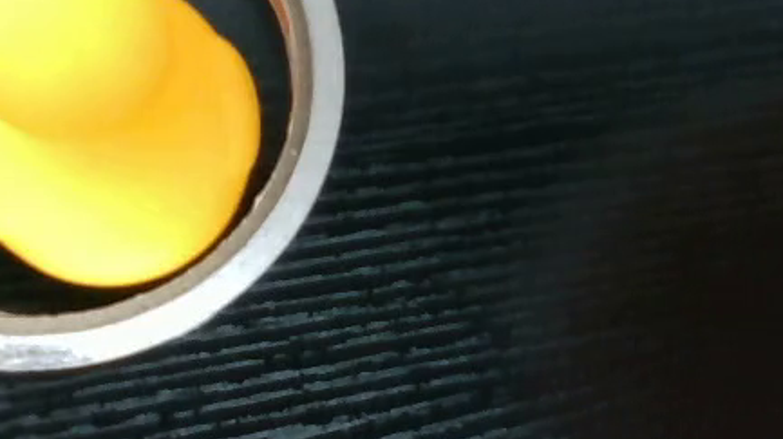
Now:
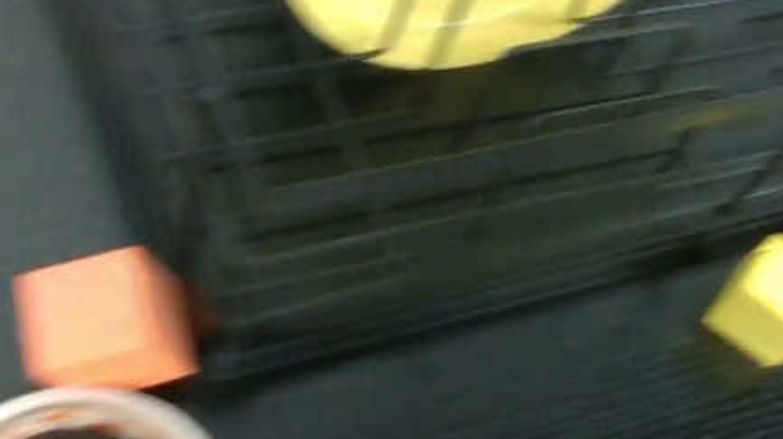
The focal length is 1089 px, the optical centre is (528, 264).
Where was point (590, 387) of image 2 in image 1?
out of view
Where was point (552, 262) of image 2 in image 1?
out of view
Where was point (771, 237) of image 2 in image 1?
out of view
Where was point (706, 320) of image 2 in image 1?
out of view
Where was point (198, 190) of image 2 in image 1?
out of view
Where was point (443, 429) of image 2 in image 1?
out of view
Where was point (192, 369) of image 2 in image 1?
out of view
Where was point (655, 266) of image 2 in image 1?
out of view
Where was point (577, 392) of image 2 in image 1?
out of view
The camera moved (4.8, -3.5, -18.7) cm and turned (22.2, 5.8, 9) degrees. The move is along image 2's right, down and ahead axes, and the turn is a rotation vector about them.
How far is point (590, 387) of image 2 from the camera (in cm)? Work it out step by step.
In image 1: out of view, so can't triangulate
Estimated depth ≈ 45.1 cm
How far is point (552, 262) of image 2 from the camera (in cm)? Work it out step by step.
In image 1: out of view, so can't triangulate
Estimated depth ≈ 46.1 cm
